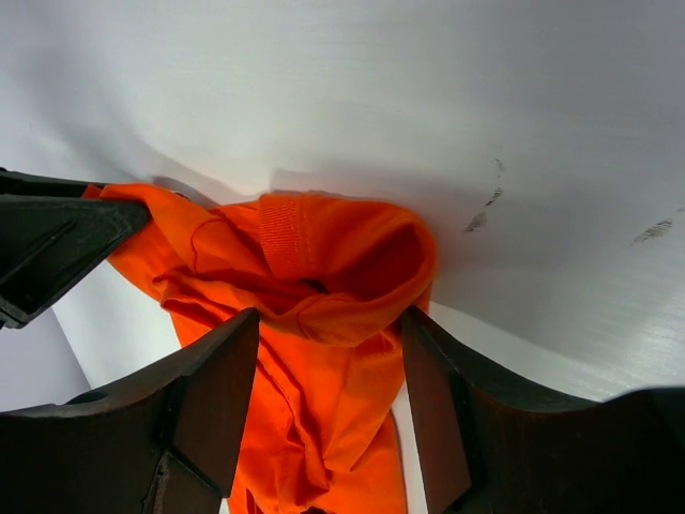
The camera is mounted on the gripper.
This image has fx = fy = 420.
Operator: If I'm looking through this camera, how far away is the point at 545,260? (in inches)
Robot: 5 in
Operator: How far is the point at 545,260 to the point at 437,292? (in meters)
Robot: 0.04 m
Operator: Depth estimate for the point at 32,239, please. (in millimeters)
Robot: 210 mm
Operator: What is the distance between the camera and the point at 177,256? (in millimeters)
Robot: 216 mm
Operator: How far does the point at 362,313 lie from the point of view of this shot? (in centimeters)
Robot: 14 cm
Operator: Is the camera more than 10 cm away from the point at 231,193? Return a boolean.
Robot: true
